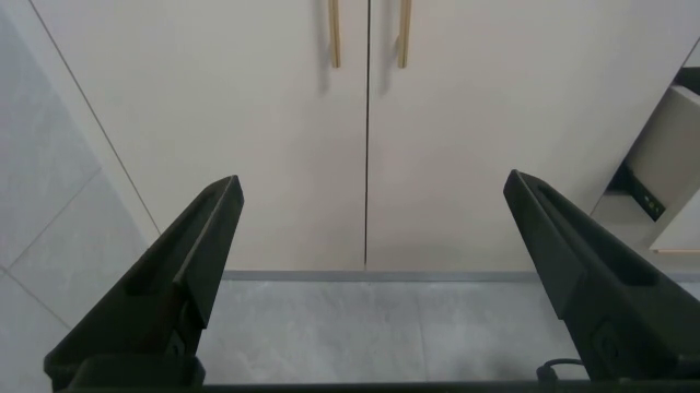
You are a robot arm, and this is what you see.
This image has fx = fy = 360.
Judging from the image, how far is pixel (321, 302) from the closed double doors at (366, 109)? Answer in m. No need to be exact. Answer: ~0.48 meters
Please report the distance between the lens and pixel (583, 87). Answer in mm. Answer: ~460 millimeters
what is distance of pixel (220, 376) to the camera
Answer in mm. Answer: ~692 millimeters
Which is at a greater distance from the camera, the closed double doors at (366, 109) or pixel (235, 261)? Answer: Pixel (235, 261)
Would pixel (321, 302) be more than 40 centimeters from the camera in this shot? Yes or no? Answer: Yes
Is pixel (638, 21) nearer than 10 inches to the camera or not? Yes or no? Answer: No
